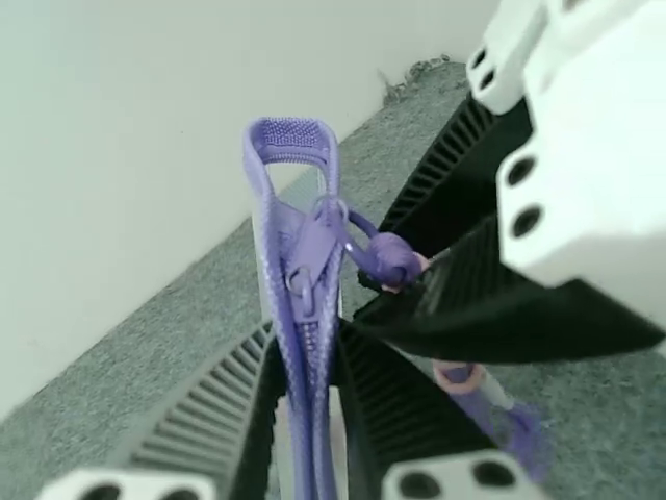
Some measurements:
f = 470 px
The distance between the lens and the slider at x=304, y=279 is 11.7 centimeters.
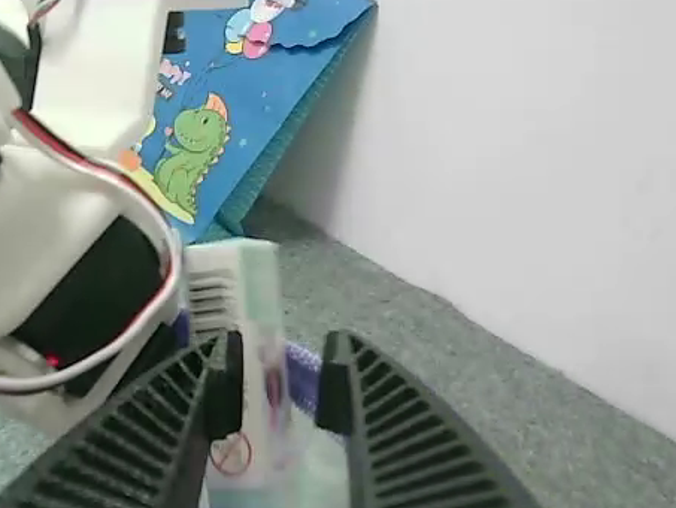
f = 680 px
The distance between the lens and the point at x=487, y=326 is 53.3 centimeters.
